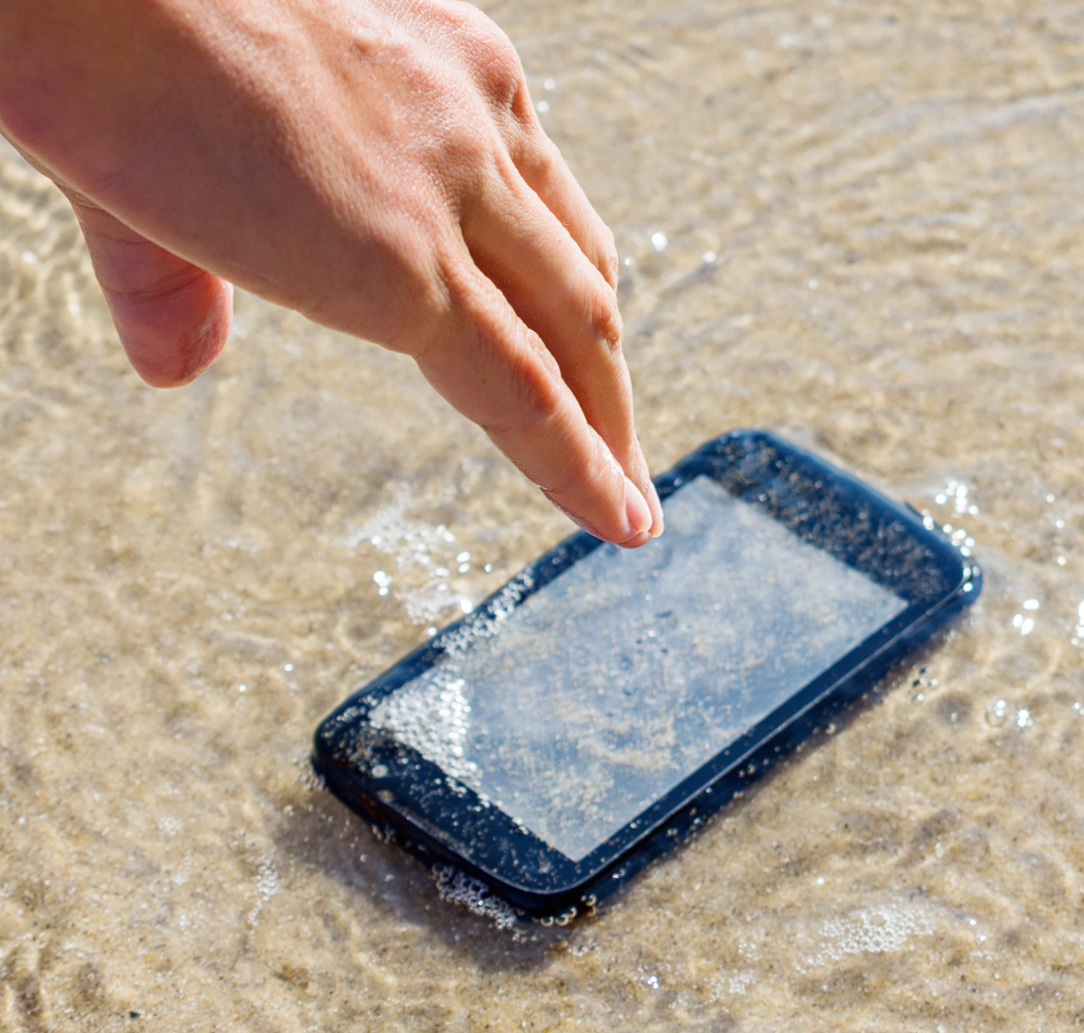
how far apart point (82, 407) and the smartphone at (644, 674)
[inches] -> approximately 6.1 in
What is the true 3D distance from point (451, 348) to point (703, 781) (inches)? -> approximately 4.2 in
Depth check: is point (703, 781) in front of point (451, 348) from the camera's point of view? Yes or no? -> no
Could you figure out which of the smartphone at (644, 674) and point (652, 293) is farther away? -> point (652, 293)
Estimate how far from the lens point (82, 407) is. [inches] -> approximately 15.3 in
